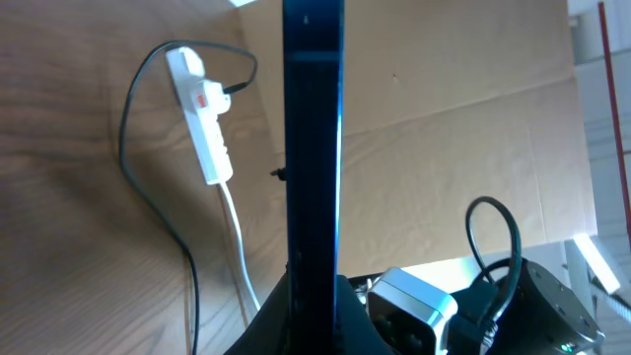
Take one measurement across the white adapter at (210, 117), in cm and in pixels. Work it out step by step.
Real size ≈ 20.6 cm
Endpoints: (187, 48), (230, 177)
Size in pixels = √((230 − 187)² + (177 − 48)²) = 136 px
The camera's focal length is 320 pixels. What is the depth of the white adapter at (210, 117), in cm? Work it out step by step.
Distance from the camera = focal length × real size ÷ size in pixels = 320 × 20.6 ÷ 136 = 48.5 cm
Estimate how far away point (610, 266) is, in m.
3.355
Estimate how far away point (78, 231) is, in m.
0.268
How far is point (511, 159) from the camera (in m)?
0.840
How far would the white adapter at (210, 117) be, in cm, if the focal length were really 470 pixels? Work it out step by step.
Distance from the camera = focal length × real size ÷ size in pixels = 470 × 20.6 ÷ 136 = 71.2 cm
